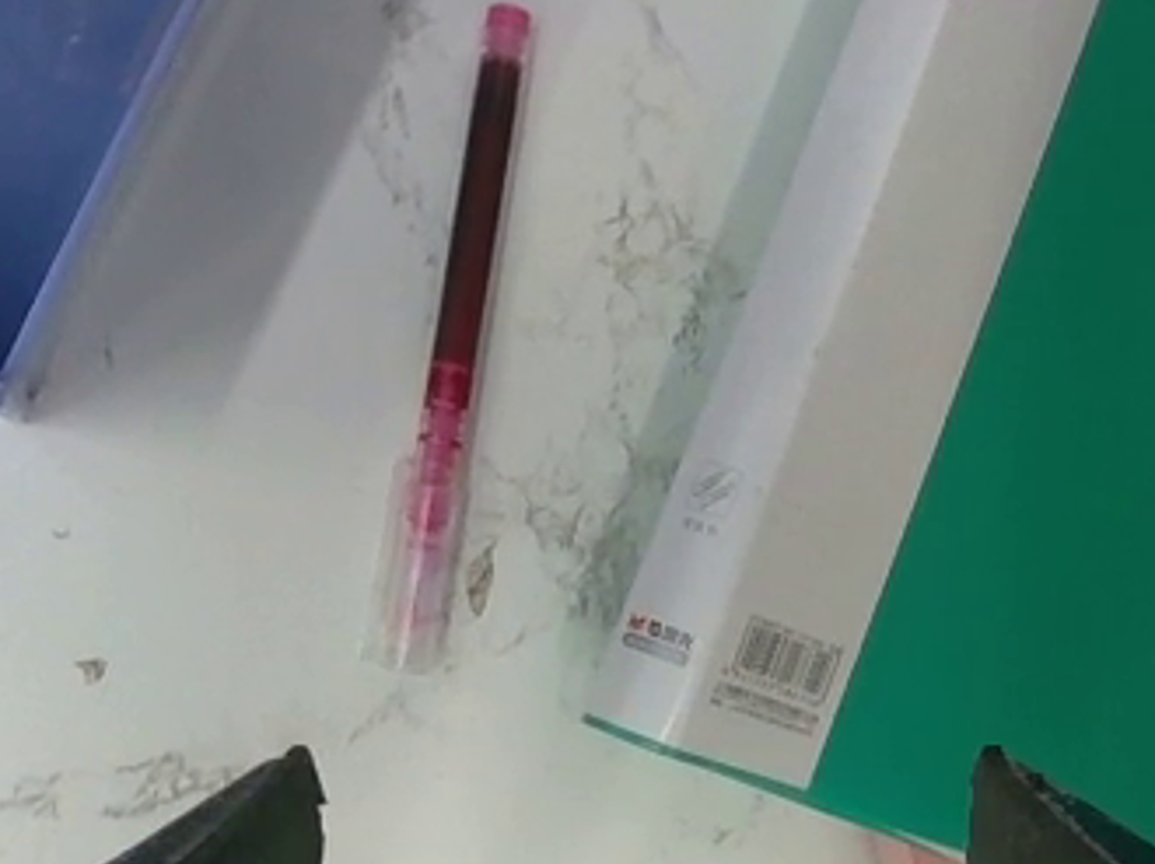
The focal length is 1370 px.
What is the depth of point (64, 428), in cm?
26.9
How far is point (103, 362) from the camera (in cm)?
27.1
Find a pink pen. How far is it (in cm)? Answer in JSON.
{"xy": [435, 480], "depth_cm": 28.6}
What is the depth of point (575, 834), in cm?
31.0
